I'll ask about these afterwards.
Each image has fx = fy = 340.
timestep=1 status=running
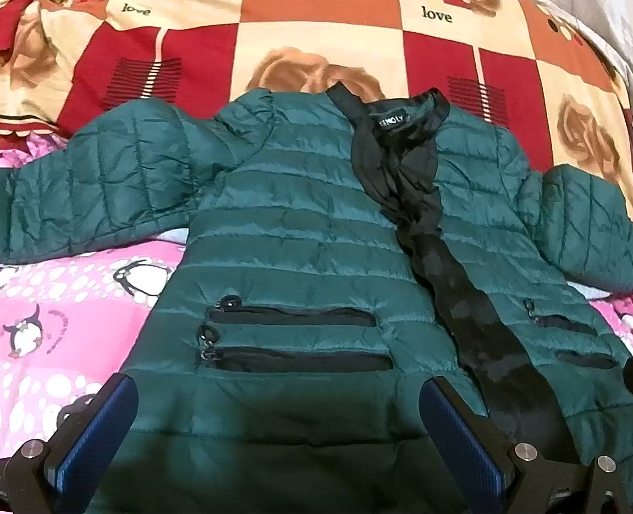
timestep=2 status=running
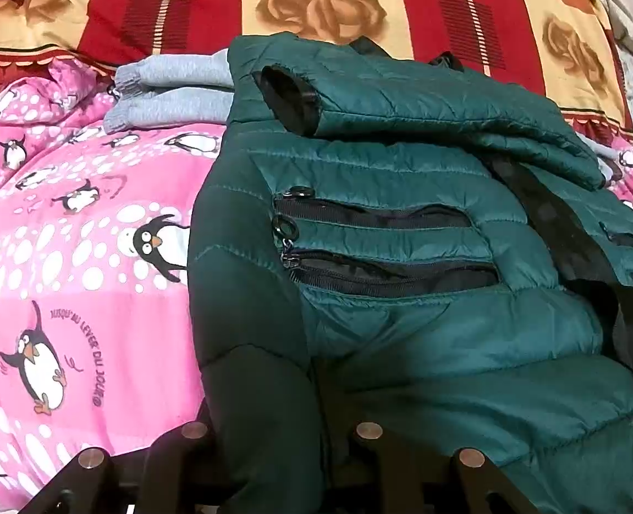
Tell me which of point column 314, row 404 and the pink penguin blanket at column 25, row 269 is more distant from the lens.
the pink penguin blanket at column 25, row 269
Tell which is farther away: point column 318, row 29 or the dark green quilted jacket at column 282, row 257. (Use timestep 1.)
point column 318, row 29
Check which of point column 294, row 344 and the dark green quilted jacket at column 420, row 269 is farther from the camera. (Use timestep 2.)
the dark green quilted jacket at column 420, row 269
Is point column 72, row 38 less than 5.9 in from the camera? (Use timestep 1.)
no
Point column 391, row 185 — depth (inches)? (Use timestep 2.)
7.0 in
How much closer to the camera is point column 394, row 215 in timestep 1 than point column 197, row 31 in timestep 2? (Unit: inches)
3.1 in
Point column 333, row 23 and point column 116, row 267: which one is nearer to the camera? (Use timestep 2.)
point column 116, row 267
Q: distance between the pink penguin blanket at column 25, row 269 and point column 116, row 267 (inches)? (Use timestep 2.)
3.0 in
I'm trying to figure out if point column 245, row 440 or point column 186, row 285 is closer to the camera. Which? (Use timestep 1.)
point column 245, row 440
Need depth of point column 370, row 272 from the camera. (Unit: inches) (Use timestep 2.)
5.2 in
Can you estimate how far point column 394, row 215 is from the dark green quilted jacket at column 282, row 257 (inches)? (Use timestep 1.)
5.5 in
